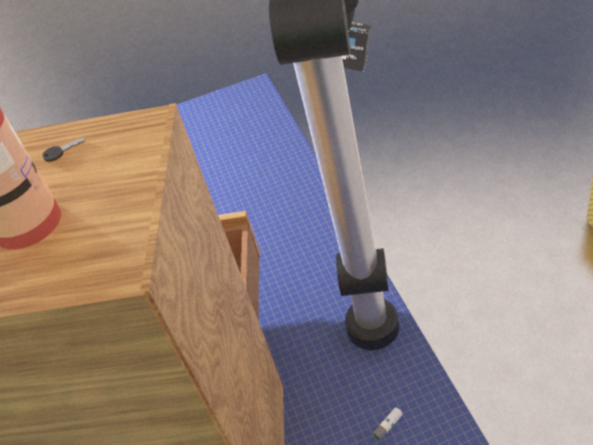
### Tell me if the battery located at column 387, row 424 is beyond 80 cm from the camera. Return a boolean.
true

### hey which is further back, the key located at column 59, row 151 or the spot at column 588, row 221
spot at column 588, row 221

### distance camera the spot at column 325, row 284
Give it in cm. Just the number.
122.0

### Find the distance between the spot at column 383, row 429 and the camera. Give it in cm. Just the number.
100.2

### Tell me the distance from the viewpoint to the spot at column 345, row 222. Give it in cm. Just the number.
90.3

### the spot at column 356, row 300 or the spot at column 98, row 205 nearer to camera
spot at column 98, row 205

